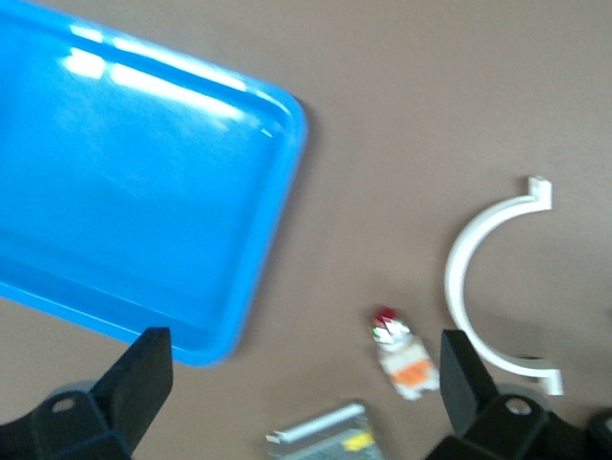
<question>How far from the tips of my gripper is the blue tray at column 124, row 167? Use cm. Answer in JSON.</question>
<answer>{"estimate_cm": 33.8}</answer>
